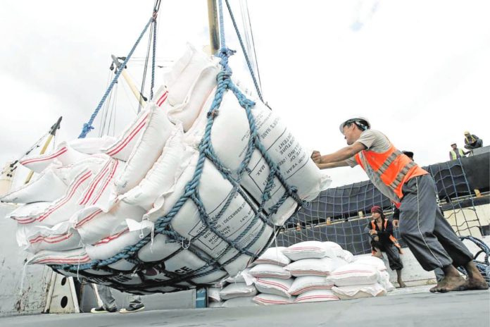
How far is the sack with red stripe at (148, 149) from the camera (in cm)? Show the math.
Edge pixels: (161, 109), (121, 194)
Actual size ≈ 39.6 cm
Size in pixels = sqrt((161 - 121)^2 + (194 - 109)^2) = 94 px
Focal length ≈ 310 px
Depth = focal length * actual size / size in pixels = 310 * 39.6 / 94 = 130.6 cm
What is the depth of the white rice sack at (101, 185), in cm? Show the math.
Edge pixels: (115, 159), (85, 207)
Actual size ≈ 29.3 cm
Size in pixels = sqrt((115 - 85)^2 + (207 - 159)^2) = 57 px
Depth = focal length * actual size / size in pixels = 310 * 29.3 / 57 = 159.4 cm
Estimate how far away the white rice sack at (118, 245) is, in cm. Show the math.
Edge pixels: (88, 256), (150, 231)
Actual size ≈ 29.0 cm
Size in pixels = sqrt((150 - 88)^2 + (256 - 231)^2) = 67 px
Depth = focal length * actual size / size in pixels = 310 * 29.0 / 67 = 134.2 cm
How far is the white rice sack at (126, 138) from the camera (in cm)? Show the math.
Edge pixels: (151, 107), (106, 154)
Actual size ≈ 30.8 cm
Size in pixels = sqrt((151 - 106)^2 + (154 - 107)^2) = 65 px
Depth = focal length * actual size / size in pixels = 310 * 30.8 / 65 = 146.9 cm
